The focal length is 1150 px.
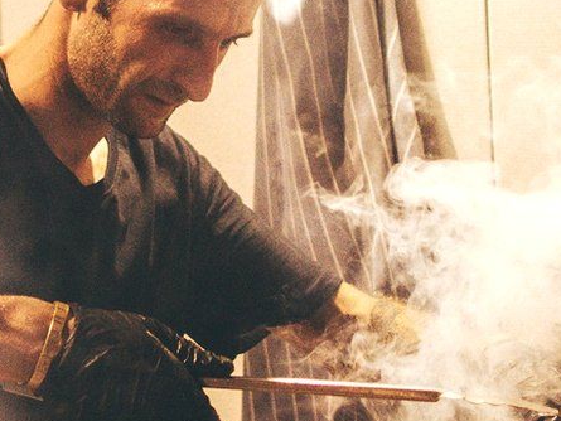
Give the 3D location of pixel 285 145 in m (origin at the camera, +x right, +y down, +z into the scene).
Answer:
(0.01, -0.12, 2.09)

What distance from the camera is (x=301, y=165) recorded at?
6.80 feet

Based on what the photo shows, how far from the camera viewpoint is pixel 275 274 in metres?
1.98

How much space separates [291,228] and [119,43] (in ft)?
1.82

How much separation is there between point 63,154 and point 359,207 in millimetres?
549

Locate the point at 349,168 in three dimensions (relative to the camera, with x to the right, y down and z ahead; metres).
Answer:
(0.12, -0.07, 2.05)

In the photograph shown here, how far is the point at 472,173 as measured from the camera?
2129mm

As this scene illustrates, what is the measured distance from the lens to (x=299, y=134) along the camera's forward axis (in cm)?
207

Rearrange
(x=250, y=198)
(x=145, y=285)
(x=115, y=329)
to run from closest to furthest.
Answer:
1. (x=115, y=329)
2. (x=145, y=285)
3. (x=250, y=198)

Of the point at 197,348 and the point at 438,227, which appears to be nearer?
the point at 197,348

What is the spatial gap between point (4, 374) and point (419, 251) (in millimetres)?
871

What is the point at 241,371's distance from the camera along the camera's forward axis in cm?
245

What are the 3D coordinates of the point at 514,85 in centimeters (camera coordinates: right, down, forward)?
(42, -23, 211)

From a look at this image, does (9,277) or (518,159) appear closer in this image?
(9,277)

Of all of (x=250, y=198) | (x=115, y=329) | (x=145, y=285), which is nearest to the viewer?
(x=115, y=329)

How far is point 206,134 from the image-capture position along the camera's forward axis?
2.48 metres

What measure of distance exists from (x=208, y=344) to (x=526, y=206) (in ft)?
2.01

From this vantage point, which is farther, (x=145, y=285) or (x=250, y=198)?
(x=250, y=198)

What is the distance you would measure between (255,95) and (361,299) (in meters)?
0.61

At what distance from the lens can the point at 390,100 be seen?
2052 mm

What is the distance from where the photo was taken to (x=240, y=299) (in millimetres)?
2014

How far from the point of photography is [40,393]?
4.87ft

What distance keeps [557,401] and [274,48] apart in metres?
0.82
